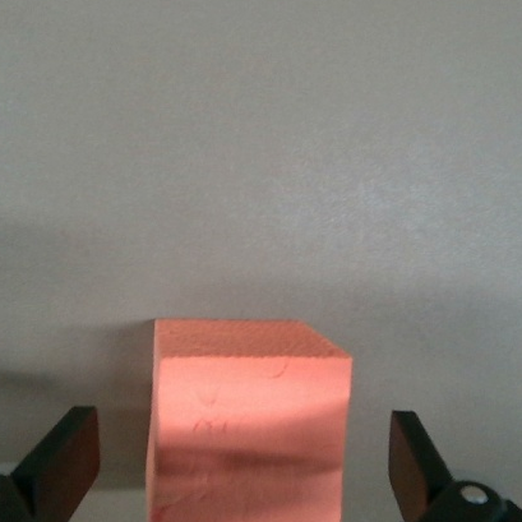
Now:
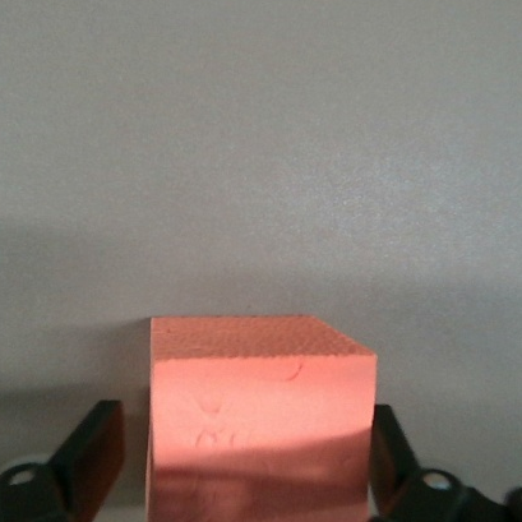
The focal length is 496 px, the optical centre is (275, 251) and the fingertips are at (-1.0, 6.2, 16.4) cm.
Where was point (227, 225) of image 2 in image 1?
[225, 238]
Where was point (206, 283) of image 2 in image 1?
[205, 290]
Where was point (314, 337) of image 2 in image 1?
[299, 341]
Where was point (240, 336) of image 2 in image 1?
[234, 338]
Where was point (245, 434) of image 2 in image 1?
[236, 423]
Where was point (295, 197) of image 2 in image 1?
[287, 213]
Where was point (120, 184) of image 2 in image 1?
[129, 199]
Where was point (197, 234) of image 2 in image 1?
[198, 245]
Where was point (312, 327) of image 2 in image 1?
[298, 331]
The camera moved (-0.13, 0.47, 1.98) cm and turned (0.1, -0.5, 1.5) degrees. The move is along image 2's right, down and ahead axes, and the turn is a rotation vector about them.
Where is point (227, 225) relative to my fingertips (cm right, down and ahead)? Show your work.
Match in image 1: (225, 238)
Lens distortion: small
Without the rotation = (225, 238) rotated by (-0.1, 0.5, -1.5) degrees = (229, 240)
Shift in y = 240 - 225 = 15 px
Pixels from centre = 240 - 251 = -11 px
Depth = (focal length * move down - pixels from centre * move ahead) / shift = (496 * 0.47 - (-11) * 1.98) / 15 = (233.12 - (-21.78)) / 15 = 254.9 / 15 = 17.0 cm
Right of the camera = (x - centre x) * depth / focal length = (227 - 275) * 17.0 / 496 = -1.6 cm
Down from the camera = (y - centre y) * depth / focal length = (225 - 251) * 17.0 / 496 = -0.9 cm
Offset = (right, down, depth) - fingertips = (-1.6, -0.9, 17.0) - (-1.0, 6.2, 16.4) = (-0.6, -7.1, 0.6) cm
Between the fingers? no
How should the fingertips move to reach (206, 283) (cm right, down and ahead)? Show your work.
Match in image 1: (205, 290)
Lens distortion: small, but the point shifts too little to triangulate reliably
Estimated depth ≈ 17.5 cm
Right of the camera = (x - centre x) * depth / focal length = (206 - 275) * 17.5 / 496 = -2.4 cm
Down from the camera = (y - centre y) * depth / focal length = (283 - 251) * 17.5 / 496 = 1.1 cm
Offset = (right, down, depth) - fingertips = (-2.4, 1.1, 17.5) - (-1.0, 6.2, 16.4) = (-1.4, -5.1, 1.1) cm
Between the fingers? no
